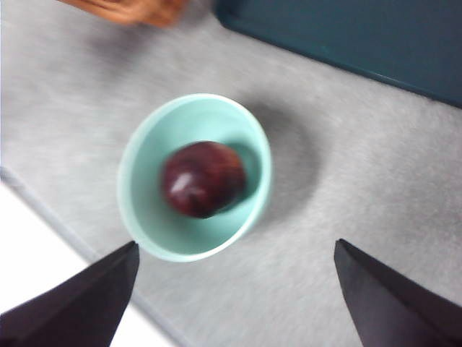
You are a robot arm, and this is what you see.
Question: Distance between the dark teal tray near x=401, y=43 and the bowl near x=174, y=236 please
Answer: approximately 22.5 centimetres

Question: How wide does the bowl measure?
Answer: approximately 11.5 centimetres

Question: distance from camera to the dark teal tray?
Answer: approximately 24.3 centimetres

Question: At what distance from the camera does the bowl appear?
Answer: approximately 25.5 centimetres

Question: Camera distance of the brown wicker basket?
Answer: approximately 30.9 centimetres

